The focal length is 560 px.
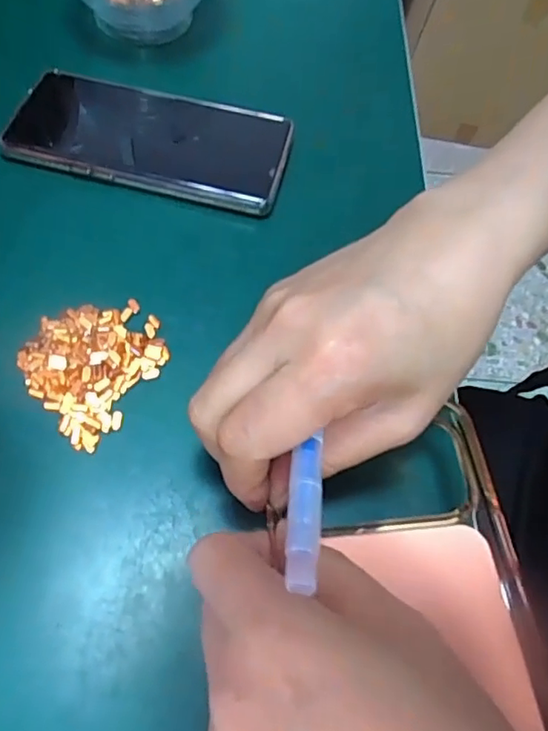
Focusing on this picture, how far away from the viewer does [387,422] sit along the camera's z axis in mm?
202

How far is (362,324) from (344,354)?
1.3cm

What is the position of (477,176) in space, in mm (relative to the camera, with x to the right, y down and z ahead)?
(78, -74, 228)

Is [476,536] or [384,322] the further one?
[476,536]

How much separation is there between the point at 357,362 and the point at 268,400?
30mm

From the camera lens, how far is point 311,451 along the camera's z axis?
185mm

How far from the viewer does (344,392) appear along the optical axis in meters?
0.175

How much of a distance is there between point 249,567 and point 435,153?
162.7 cm

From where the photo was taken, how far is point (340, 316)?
0.178m

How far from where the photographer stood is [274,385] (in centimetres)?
18.1

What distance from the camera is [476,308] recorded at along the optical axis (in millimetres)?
199

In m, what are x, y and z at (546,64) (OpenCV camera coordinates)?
(0.672, -0.751, 1.473)

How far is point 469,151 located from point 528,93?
0.617 ft

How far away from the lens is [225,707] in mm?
145

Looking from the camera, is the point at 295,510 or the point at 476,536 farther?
the point at 476,536

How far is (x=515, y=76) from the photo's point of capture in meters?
1.486

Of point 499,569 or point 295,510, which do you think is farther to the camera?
point 499,569

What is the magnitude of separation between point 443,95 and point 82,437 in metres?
1.548

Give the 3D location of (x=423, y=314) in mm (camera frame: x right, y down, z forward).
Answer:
(48, -17, 191)

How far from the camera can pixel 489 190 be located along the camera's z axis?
22.0 centimetres

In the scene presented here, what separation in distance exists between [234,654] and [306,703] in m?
0.022
